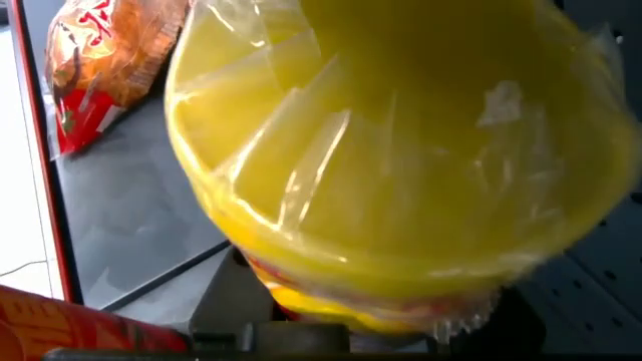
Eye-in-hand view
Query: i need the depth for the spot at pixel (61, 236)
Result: 10.7 inches
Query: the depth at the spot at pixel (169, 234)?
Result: 10.5 inches
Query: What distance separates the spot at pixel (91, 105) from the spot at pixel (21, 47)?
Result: 8.1 inches
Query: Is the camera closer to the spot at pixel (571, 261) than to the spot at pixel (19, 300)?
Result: no
